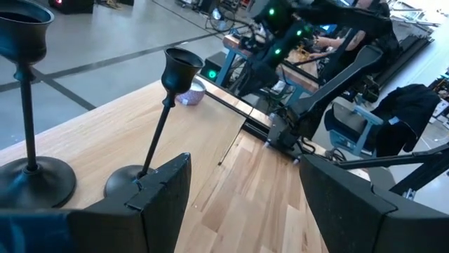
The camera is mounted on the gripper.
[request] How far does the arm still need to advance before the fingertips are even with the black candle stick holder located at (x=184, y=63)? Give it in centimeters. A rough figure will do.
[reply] Approx. 7cm
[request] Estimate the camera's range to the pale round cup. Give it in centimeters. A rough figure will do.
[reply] Approx. 44cm
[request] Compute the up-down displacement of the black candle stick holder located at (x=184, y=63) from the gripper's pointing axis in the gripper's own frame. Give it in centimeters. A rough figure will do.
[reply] 4cm up
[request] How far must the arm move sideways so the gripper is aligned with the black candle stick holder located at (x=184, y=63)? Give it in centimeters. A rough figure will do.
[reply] 4cm left
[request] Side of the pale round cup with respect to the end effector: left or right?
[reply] Left
